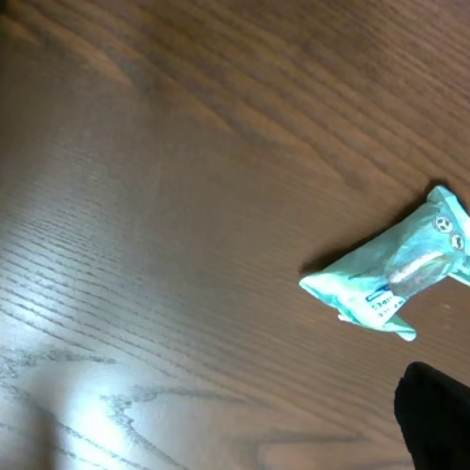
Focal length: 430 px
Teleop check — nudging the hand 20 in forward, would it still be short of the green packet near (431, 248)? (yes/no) No.
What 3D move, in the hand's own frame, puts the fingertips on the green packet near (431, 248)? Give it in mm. The gripper should go 160 mm right, 59 mm down and 179 mm forward.
